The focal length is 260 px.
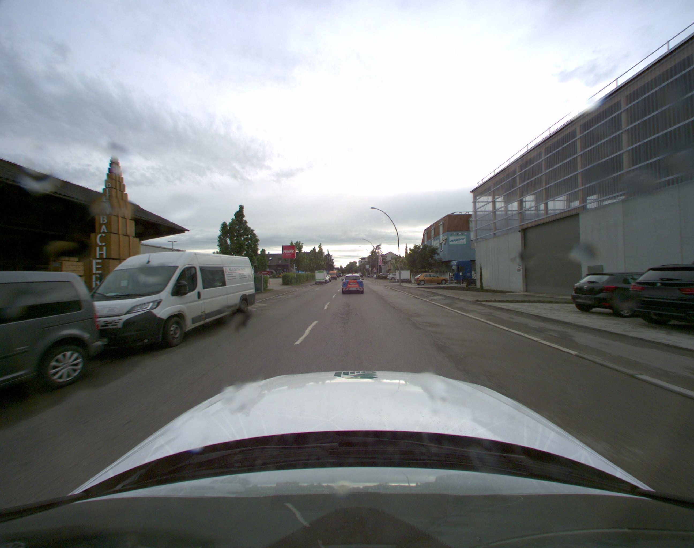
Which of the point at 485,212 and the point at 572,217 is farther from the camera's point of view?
the point at 485,212

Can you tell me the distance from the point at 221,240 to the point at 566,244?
101 feet

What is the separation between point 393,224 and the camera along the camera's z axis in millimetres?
33074

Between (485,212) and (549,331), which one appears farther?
(485,212)

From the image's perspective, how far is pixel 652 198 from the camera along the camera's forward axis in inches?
554

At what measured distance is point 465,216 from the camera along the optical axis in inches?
1732

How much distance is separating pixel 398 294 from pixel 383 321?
36.8ft

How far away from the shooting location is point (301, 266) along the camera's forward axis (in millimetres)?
54449

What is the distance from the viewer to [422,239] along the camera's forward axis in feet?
192

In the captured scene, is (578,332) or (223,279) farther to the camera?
(223,279)

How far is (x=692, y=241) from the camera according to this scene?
12.5m

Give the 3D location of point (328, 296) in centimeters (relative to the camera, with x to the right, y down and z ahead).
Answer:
(-170, 170, 1861)

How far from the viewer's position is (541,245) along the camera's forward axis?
74.4 feet

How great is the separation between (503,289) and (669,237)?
1502 centimetres

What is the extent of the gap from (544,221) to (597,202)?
4886 mm

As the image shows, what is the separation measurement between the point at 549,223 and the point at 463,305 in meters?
16.2

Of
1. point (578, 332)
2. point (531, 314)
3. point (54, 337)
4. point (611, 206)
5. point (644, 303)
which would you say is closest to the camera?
point (54, 337)

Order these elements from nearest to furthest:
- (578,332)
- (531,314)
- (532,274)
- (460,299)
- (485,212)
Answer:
(578,332) → (531,314) → (460,299) → (532,274) → (485,212)

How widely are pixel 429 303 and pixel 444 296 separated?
332 centimetres

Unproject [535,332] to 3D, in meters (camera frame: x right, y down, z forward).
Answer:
(4.57, 1.48, 6.47)

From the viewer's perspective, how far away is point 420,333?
6528mm

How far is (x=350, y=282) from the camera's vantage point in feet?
64.6

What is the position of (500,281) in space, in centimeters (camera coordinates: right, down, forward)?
(1630, 99, 2840)
